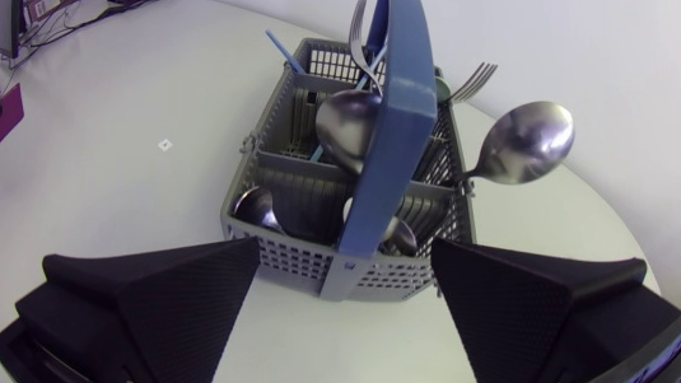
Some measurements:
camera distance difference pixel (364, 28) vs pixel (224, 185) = 18 cm.
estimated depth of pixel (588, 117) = 34 cm.
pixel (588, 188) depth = 39 cm.
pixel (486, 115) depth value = 46 cm.
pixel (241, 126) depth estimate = 34 cm.
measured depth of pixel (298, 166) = 20 cm.
